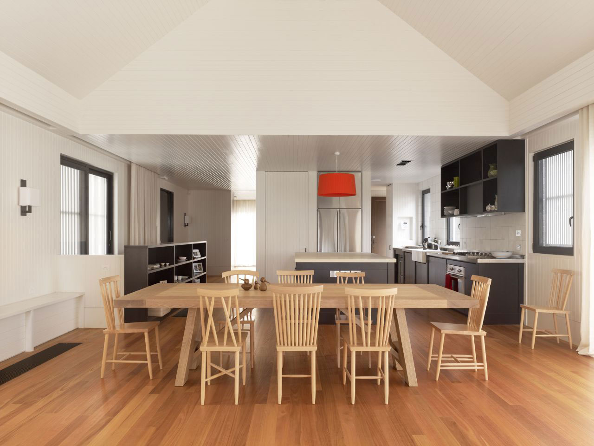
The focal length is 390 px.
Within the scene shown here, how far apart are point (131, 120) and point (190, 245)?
147 inches

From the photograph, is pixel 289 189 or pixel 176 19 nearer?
pixel 176 19

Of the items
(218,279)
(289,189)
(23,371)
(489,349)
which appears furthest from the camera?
(218,279)

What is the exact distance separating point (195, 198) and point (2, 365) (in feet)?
26.6

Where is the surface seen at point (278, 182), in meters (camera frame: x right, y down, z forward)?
(-0.39, -0.83, 7.96)

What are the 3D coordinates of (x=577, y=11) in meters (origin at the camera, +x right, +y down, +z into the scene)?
(2.38, -1.80, 3.28)

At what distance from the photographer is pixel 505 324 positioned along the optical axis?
5.41 metres

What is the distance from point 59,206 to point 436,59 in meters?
5.19

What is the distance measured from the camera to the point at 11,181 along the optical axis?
13.8ft

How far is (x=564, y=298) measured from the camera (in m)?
4.29

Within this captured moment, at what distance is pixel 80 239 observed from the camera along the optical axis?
5723 mm

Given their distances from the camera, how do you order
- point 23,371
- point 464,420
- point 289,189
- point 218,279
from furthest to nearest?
point 218,279 → point 289,189 → point 23,371 → point 464,420

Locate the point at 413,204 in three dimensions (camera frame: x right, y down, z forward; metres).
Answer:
(2.91, -0.47, 9.68)

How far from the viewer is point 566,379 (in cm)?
335

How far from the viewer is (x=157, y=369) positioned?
3.60 m

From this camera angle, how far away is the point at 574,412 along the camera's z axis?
2744mm

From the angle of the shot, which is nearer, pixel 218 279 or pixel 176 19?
pixel 176 19

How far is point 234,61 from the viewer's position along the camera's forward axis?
188 inches

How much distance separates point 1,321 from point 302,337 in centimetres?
312

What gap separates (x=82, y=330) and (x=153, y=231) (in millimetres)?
2915

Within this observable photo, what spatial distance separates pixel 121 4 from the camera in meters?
3.87

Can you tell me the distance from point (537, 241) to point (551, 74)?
7.00 feet
